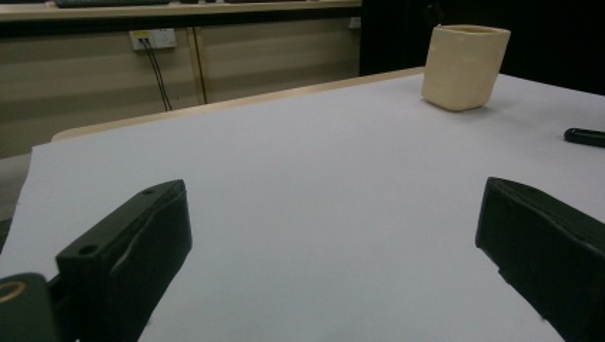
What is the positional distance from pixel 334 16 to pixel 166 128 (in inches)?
43.49

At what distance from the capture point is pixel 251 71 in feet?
5.18

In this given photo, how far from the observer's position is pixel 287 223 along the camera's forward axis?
248 mm

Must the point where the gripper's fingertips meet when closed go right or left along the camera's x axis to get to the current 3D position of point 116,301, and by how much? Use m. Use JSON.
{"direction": "left", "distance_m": 0.046}

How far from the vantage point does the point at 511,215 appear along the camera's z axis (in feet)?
0.27

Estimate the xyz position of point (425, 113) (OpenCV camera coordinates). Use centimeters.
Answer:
(18.0, -8.5, 45.2)

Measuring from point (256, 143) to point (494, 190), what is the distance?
11.93 inches

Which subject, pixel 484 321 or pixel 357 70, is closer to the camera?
pixel 484 321

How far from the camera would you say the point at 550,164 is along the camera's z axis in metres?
0.33

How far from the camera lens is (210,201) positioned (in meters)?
0.27

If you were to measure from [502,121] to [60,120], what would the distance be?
147.3cm

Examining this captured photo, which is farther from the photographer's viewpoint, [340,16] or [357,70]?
[357,70]

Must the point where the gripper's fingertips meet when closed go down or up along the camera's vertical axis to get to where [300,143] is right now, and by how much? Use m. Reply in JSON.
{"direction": "up", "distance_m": 0.041}

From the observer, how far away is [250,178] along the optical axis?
30.3 centimetres

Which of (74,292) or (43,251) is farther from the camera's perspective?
(43,251)

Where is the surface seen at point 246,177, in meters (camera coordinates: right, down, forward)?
(-0.056, 0.006, 0.305)

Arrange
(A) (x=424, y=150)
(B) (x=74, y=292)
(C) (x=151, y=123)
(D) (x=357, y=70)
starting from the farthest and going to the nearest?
(D) (x=357, y=70)
(C) (x=151, y=123)
(A) (x=424, y=150)
(B) (x=74, y=292)

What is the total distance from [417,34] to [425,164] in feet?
3.84

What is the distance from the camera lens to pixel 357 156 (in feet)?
1.12

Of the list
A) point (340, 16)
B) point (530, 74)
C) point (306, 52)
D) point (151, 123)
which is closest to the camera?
point (151, 123)

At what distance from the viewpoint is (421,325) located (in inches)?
6.85

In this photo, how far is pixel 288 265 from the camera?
8.29 inches

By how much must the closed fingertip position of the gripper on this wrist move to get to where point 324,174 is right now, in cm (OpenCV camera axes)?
(1.2, -0.4, 19.7)

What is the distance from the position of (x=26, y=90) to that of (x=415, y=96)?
1352 mm

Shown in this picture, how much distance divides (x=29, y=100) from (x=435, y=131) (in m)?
1.41

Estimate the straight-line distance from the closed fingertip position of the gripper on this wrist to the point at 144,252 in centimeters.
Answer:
6.4

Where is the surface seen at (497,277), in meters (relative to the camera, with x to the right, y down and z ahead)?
(0.128, 0.070, 0.203)
